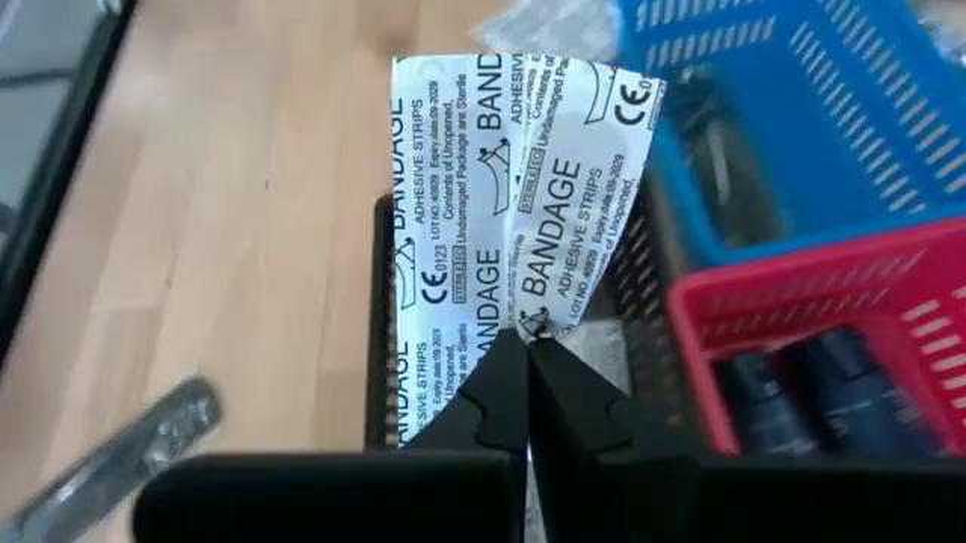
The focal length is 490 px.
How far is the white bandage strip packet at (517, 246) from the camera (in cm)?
10.1
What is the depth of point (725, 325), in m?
0.20
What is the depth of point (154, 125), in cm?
32.7
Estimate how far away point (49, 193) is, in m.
0.31
